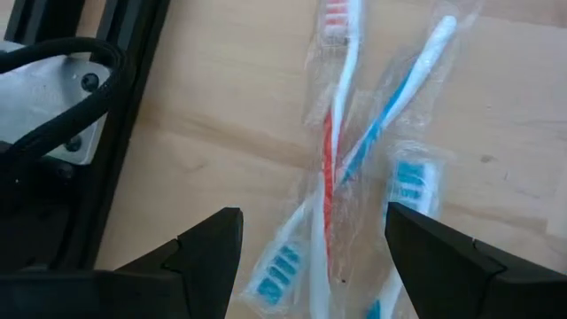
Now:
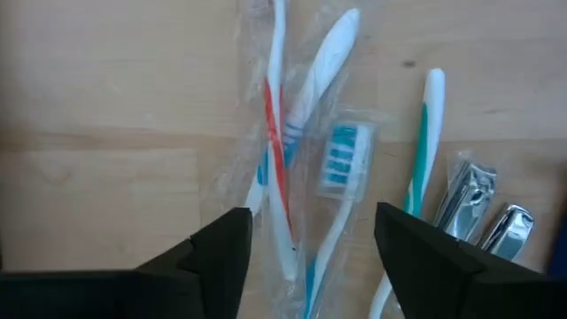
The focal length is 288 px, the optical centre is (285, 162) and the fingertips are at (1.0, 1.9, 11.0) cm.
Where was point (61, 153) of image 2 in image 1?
[201, 144]
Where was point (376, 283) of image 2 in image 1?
out of view
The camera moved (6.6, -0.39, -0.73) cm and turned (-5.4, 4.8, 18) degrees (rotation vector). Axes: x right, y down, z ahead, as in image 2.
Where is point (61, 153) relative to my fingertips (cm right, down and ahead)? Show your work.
In image 1: (201, 144)
Lens distortion: small
Without the rotation = (201, 144) rotated by (5.4, -4.8, -18) degrees = (168, 148)
Shift in x = 168 - 61 = 107 px
Pixels from centre = 168 - 285 = -117 px
Depth = (focal length * move right - pixels from centre * move ahead) / shift = (288 * 6.6 - (-117) * (-0.73)) / 107 = (1900.8 - 85.41) / 107 = 1815.39 / 107 = 17.0 cm
Right of the camera: about -13.5 cm
Down from the camera: about -0.5 cm
From the fingertips = (right, down, depth) - fingertips = (-13.5, -0.5, 17.0) - (1.0, 1.9, 11.0) = (-14.5, -2.4, 6.0) cm
Would closing now pinch that exact spot? no
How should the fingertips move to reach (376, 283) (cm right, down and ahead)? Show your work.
In image 1: out of view, so can't triangulate
Depth: about 14.7 cm
Right of the camera = (x - centre x) * depth / focal length = (376 - 285) * 14.7 / 288 = 4.6 cm
Down from the camera = (y - centre y) * depth / focal length = (283 - 162) * 14.7 / 288 = 6.2 cm
From the fingertips = (right, down, depth) - fingertips = (4.6, 6.2, 14.7) - (1.0, 1.9, 11.0) = (3.6, 4.3, 3.7) cm
Would closing now pinch that exact spot? no
